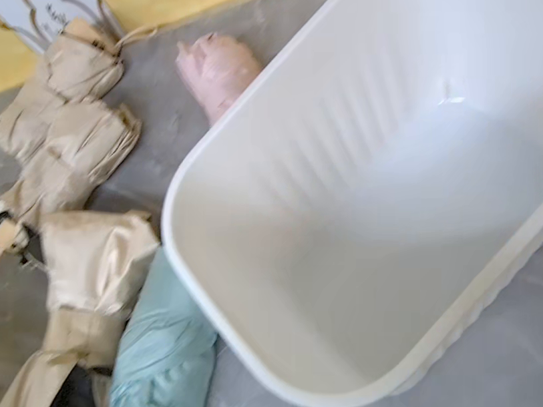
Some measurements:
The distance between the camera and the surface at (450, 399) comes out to 28.0 centimetres.
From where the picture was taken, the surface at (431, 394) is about 28.5 centimetres away.
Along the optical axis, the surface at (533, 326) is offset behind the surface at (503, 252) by 9.9 centimetres.
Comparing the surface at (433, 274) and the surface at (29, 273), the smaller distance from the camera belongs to the surface at (433, 274).
